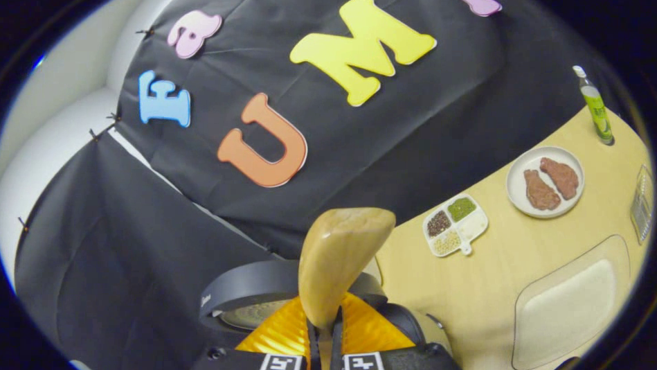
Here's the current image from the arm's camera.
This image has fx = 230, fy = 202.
1. What's the distance to the divided dish located at (455, 225) from the camera position?
(a) 30 cm
(b) 50 cm
(b) 50 cm
2. What's the distance from my viewpoint to the spoon located at (337, 263)?
(a) 9 cm
(b) 15 cm
(a) 9 cm
3. Which is farther away in this picture, pixel (346, 114) or pixel (356, 310)?
(a) pixel (356, 310)
(b) pixel (346, 114)
(b) pixel (346, 114)
4. How far back from pixel (354, 355) is pixel (475, 153) along the optical axis?
(a) 54 cm
(b) 35 cm
(a) 54 cm
5. Let me know how far beyond pixel (371, 252) pixel (466, 143) sits along the viewing direction.
(a) 19 cm
(b) 31 cm
(c) 50 cm
(d) 11 cm
(c) 50 cm
